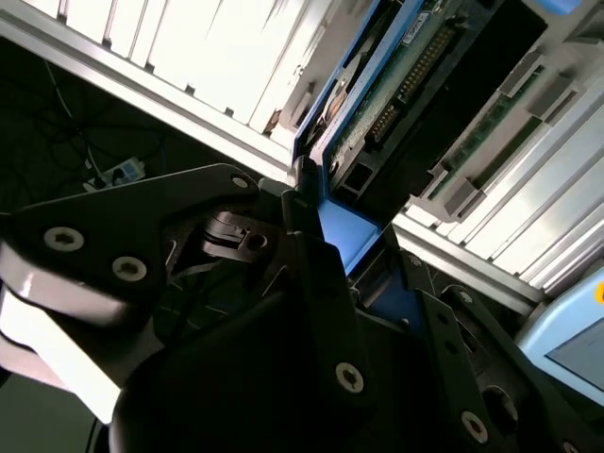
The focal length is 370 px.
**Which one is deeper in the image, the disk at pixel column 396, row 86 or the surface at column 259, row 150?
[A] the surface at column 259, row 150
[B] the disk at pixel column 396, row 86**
A

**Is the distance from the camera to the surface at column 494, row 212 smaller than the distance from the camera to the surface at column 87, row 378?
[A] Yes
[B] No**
B

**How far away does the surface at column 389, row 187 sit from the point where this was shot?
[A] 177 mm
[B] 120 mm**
B

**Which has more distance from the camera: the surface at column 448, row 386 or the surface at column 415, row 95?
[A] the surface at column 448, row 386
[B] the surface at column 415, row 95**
B

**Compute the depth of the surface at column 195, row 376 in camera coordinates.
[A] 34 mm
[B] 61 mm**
B

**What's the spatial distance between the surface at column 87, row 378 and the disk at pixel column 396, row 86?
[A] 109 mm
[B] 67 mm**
A

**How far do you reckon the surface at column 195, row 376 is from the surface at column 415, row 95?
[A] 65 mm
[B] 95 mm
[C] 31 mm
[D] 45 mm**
B

